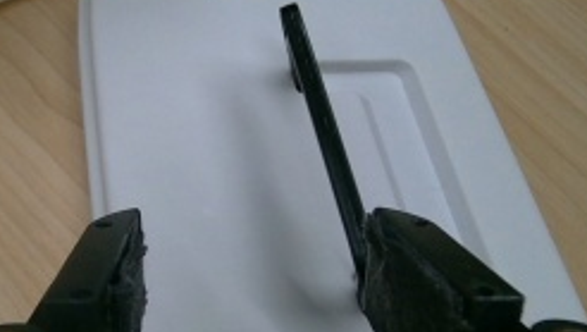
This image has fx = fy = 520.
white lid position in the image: (220,142)
